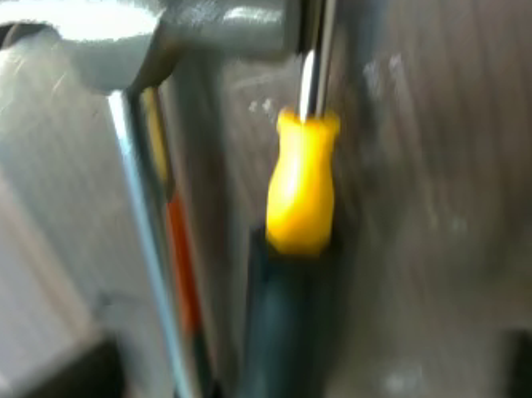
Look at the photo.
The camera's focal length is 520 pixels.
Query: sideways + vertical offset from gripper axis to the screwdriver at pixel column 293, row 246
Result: left by 4 millimeters, up by 21 millimeters
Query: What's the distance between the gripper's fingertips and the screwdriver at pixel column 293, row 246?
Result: around 23 millimeters
